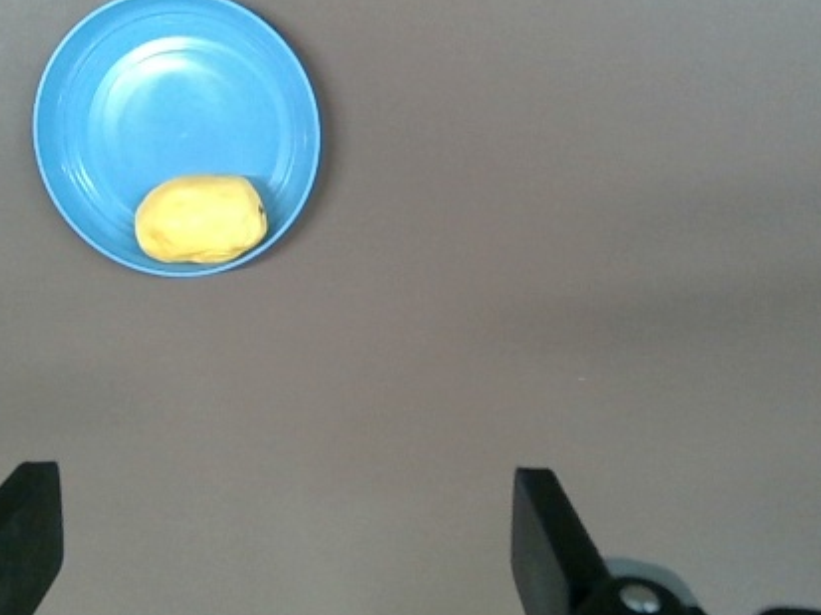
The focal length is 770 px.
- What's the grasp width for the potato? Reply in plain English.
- 6.0cm or so.
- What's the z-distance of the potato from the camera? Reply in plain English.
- 51.9cm from the camera.
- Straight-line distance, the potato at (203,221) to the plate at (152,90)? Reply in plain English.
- Roughly 10.7cm.
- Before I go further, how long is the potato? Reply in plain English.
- Estimated 8.9cm.
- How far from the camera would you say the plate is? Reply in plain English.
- I'd say 55.0cm.
